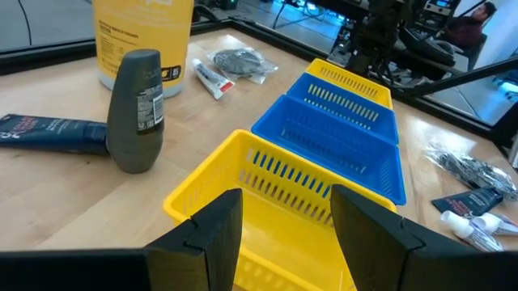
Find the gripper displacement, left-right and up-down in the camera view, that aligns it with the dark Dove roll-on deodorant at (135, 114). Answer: The move is 104mm to the left and 13mm up.
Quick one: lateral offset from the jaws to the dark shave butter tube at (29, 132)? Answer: Something like 204mm to the left.
